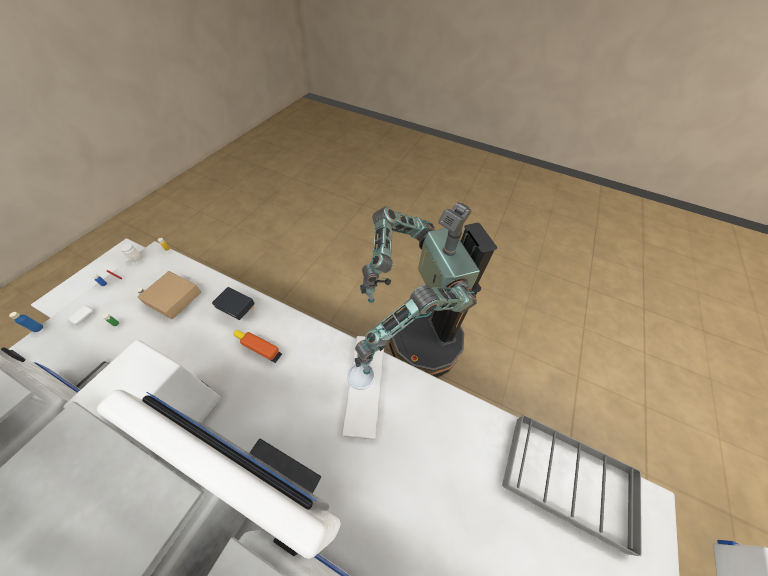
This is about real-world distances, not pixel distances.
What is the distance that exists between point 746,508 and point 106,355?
3968mm

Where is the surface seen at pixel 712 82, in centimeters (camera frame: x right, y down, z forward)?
(330.2, -206.5, 310.4)

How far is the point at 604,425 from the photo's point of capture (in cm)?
226.4

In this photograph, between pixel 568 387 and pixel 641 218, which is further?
pixel 641 218

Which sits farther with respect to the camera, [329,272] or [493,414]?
[329,272]

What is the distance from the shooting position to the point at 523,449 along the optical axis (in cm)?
144.7

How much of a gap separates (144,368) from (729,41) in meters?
5.161

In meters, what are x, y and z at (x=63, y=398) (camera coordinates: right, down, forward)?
(-1.150, 0.396, 1.108)

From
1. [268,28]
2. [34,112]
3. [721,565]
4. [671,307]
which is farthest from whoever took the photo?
[268,28]

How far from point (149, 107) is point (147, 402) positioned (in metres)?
3.642

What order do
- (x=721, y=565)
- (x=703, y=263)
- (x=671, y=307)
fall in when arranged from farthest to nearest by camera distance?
(x=703, y=263) → (x=671, y=307) → (x=721, y=565)

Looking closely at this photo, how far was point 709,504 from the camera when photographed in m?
2.005

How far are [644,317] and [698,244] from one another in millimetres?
1496

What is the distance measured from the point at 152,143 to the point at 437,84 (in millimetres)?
3584

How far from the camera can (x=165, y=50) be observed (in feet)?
10.206

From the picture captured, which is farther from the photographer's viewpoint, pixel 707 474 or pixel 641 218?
pixel 641 218

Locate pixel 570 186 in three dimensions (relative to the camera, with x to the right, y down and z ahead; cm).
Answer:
(241.5, -131.4, 399.9)

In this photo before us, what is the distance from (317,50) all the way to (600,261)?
15.939 feet

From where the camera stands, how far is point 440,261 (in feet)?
5.110

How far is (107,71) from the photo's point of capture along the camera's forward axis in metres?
2.772

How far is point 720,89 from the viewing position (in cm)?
311.3

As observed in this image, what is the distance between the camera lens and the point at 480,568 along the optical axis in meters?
1.193

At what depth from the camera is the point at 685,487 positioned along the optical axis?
2.055 metres
